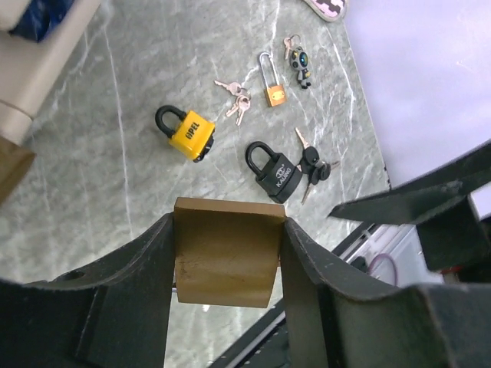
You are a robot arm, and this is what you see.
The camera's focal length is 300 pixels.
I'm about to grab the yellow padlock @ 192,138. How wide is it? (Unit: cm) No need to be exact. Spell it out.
five centimetres
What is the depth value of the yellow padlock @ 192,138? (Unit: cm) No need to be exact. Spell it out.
thirty-four centimetres
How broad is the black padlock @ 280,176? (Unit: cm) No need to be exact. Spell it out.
five centimetres
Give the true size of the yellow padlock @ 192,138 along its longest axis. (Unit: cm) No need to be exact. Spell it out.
seven centimetres
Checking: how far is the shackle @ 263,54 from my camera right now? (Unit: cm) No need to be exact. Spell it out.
forty-one centimetres
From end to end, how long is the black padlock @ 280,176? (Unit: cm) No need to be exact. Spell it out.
nine centimetres
